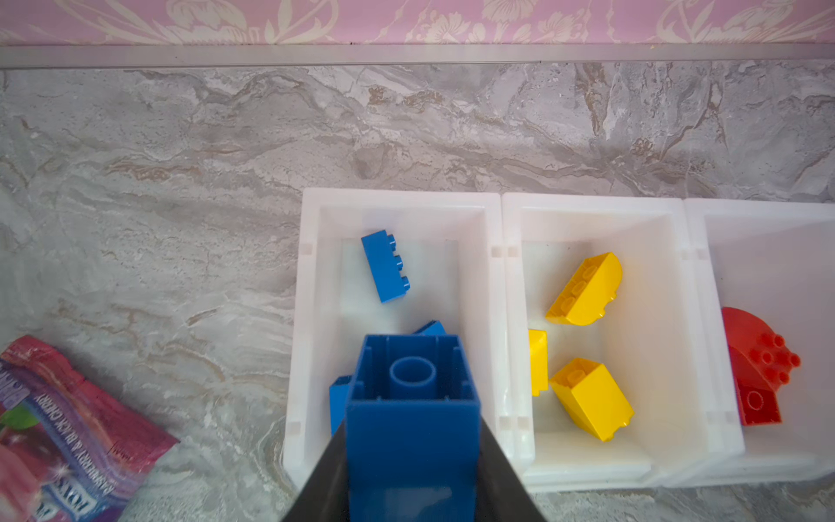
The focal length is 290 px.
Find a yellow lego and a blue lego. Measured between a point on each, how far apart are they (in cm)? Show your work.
Yellow lego: pixel (584, 385), depth ≈ 20.9 cm
Blue lego: pixel (378, 243), depth ≈ 21.6 cm
Difference in the image plane ≈ 17.5 cm
Depth difference = 21.6 − 20.9 = 0.7 cm
Distance = √(difference in the image plane² + depth difference²) = √(17.5² + 0.7²) = 17.5 cm
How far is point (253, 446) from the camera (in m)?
0.217
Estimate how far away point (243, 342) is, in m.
0.229
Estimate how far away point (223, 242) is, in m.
0.242
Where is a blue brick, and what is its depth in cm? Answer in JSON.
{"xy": [337, 385], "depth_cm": 18.6}
